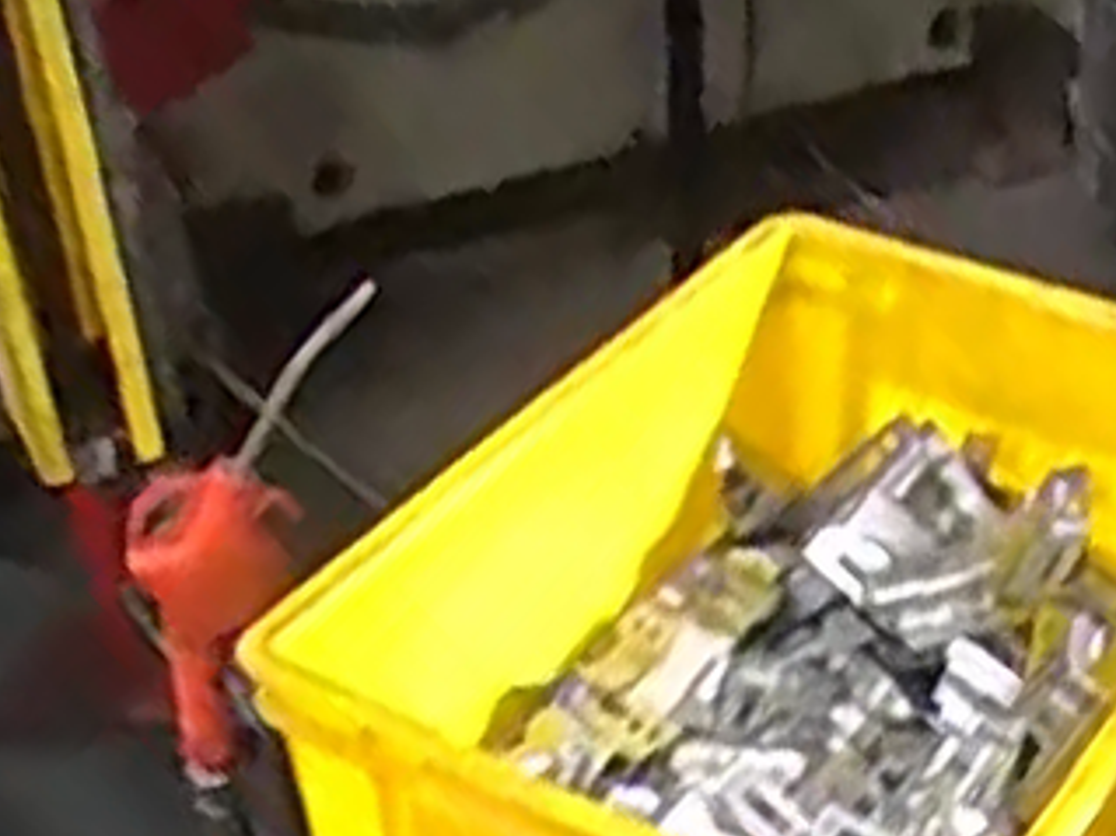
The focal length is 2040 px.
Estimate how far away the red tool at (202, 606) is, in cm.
83.4
